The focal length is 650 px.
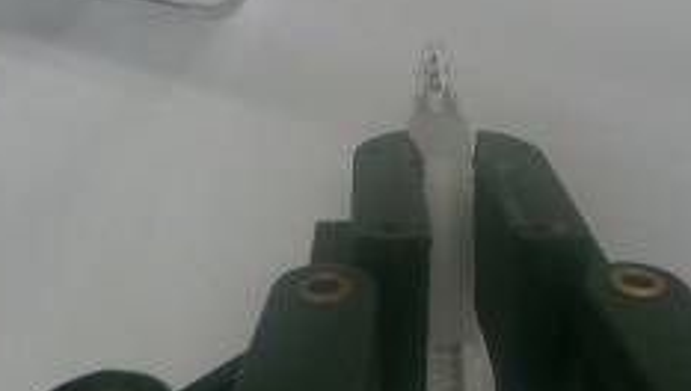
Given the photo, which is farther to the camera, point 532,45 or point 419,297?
point 532,45

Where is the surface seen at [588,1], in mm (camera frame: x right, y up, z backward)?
(66, 53, -169)

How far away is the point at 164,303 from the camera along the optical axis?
0.483 feet

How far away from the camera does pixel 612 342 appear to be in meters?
0.06

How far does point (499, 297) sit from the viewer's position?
8.3 cm

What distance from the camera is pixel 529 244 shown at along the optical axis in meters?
0.08

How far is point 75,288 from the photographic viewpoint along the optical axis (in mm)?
152

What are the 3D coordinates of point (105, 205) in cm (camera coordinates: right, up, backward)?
(-5.8, -0.2, -16.1)

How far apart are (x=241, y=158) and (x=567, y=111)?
0.08 metres

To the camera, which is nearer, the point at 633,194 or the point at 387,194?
the point at 387,194

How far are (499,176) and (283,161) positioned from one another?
0.08 meters

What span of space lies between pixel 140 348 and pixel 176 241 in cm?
2.5

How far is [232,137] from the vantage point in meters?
0.17

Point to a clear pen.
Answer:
(440, 111)

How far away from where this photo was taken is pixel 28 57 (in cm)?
18.5

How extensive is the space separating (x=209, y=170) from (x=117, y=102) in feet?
0.11

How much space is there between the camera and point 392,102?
0.16 m
